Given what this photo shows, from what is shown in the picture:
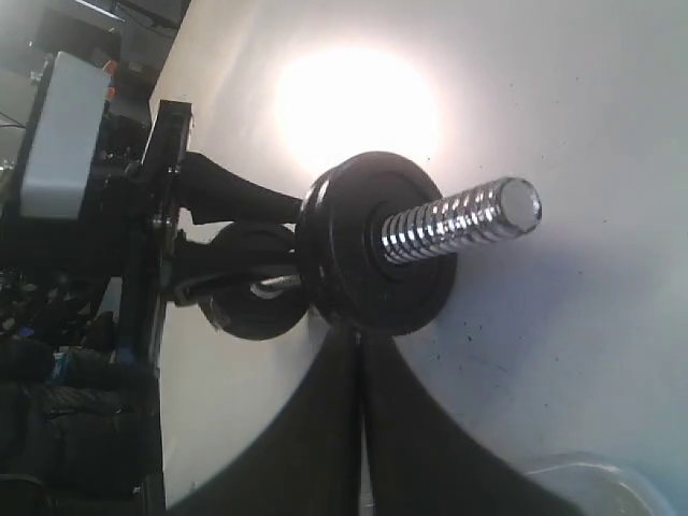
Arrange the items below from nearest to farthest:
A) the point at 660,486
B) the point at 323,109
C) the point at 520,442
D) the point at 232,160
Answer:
the point at 660,486 < the point at 520,442 < the point at 323,109 < the point at 232,160

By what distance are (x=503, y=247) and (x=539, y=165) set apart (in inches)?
1.62

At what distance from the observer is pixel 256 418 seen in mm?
394

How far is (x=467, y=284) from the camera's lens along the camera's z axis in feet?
0.831

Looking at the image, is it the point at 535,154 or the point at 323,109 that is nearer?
the point at 535,154

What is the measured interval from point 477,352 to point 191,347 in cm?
41.6

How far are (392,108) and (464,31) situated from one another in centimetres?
7.1

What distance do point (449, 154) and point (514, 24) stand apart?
8.0 cm

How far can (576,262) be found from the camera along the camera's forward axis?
0.208 metres

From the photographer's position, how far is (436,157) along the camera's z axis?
0.313 meters

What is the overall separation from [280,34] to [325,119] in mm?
299

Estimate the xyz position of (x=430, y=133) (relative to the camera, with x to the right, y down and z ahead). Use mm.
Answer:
(54, -62, 330)

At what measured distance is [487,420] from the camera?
0.707ft

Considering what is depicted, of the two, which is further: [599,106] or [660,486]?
[599,106]

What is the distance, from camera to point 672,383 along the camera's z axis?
0.539 ft

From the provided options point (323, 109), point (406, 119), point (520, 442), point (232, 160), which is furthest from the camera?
point (232, 160)

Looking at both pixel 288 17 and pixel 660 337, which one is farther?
pixel 288 17

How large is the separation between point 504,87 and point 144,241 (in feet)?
0.668

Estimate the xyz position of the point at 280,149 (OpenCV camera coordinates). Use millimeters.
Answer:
(-66, -88, 555)

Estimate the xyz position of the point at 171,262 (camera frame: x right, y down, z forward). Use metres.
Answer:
(-0.085, 0.014, 0.263)

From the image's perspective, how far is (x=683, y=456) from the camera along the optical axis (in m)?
0.154

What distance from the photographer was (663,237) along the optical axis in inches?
7.23

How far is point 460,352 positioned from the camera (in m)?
0.241
